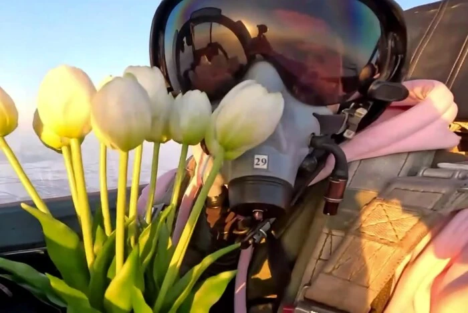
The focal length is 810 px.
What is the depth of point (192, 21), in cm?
93.2
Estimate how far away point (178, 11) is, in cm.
94.7
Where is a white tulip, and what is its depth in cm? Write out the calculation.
Location: (244, 119)
Edge pixels: (210, 152), (279, 92)
Span in pixels = sqrt((279 - 210)^2 + (152 - 92)^2) = 91 px
Physical span: about 6.9 cm
Depth = focal length * physical span / span in pixels = 810 * 6.9 / 91 = 61.4 cm
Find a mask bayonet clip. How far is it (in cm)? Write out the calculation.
Location: (354, 118)
Edge pixels: (346, 137), (360, 103)
Span in pixels = sqrt((360 - 346)^2 + (137 - 103)^2) = 37 px
Physical span: about 4.3 cm
Depth = focal length * physical span / span in pixels = 810 * 4.3 / 37 = 94.1 cm
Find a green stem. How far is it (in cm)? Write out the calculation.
Location: (82, 200)
Edge pixels: (74, 138), (90, 267)
Span in pixels = sqrt((90 - 74)^2 + (267 - 138)^2) = 130 px
Physical span: about 9.7 cm
Depth = focal length * physical span / span in pixels = 810 * 9.7 / 130 = 60.4 cm
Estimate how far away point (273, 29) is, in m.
0.892
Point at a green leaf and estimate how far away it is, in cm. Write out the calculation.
Location: (63, 249)
Edge pixels: (23, 203), (87, 290)
Span in pixels = sqrt((87 - 23)^2 + (290 - 203)^2) = 108 px
Physical span: about 8.3 cm
Depth = focal length * physical span / span in pixels = 810 * 8.3 / 108 = 62.3 cm
